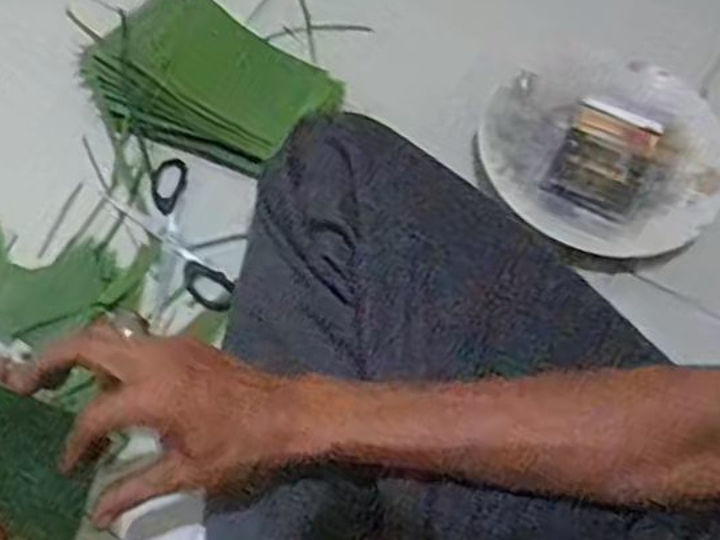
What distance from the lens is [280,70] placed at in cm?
71.3

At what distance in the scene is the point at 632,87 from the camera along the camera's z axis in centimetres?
73.3

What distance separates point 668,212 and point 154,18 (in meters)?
0.48

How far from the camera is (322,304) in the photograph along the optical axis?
56.5cm

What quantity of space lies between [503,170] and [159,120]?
29.7cm

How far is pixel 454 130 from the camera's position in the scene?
80.1cm

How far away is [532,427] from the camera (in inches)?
18.42

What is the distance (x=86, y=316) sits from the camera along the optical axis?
630mm

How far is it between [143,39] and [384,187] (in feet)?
1.01

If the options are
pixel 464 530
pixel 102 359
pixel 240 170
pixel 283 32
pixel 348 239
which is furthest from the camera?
pixel 283 32

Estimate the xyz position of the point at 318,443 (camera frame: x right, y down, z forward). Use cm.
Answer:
(-2.5, 9.6, 46.0)

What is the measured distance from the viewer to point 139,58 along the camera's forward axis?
0.72 m

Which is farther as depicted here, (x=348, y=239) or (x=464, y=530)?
(x=348, y=239)

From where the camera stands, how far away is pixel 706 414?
459mm

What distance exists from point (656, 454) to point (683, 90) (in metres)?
0.38

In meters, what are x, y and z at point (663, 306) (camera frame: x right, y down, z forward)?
(0.236, 0.027, 0.702)

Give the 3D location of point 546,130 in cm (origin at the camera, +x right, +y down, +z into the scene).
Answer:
(15.4, -12.0, 72.4)

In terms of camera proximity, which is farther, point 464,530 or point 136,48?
point 136,48

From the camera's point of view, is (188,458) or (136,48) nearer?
(188,458)

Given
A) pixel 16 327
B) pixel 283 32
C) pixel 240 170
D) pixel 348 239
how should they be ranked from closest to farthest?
pixel 348 239
pixel 16 327
pixel 240 170
pixel 283 32

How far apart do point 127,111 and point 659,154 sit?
45.3cm

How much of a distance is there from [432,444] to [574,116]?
1.238 ft

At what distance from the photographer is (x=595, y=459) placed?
46.1 cm
